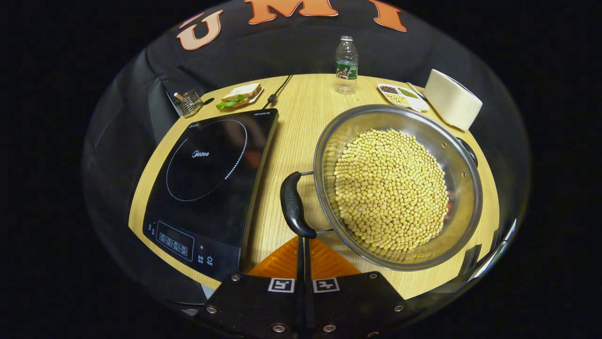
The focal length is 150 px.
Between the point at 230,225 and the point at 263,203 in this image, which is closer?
the point at 230,225

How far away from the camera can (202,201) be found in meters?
0.175

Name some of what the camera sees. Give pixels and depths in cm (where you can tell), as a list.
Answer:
- black induction cooktop [211,173]: 19.9 cm
- cable [278,89]
- water bottle [347,63]
- plate [256,97]: 38.0 cm
- wide steel pot [463,159]
- small wire holder [186,100]

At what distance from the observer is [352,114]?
0.207 metres

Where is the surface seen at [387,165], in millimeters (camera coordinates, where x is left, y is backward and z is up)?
(-134, -209, 14)

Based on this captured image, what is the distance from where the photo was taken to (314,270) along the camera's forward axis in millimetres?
84

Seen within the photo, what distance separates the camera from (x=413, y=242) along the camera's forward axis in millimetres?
142

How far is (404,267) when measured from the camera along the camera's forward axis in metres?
0.092

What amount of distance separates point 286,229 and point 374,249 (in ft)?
0.396

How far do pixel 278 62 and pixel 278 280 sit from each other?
2.373 ft

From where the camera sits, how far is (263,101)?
1.245 feet

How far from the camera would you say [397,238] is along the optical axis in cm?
15.0

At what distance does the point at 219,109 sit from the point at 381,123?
42.0 centimetres

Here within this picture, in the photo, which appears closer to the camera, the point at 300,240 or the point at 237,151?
the point at 300,240

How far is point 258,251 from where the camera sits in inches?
7.01

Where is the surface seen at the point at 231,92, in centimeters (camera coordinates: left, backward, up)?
(22.2, -37.3, 28.8)

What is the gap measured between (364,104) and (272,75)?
18.21 inches

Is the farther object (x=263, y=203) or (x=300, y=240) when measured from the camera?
(x=263, y=203)
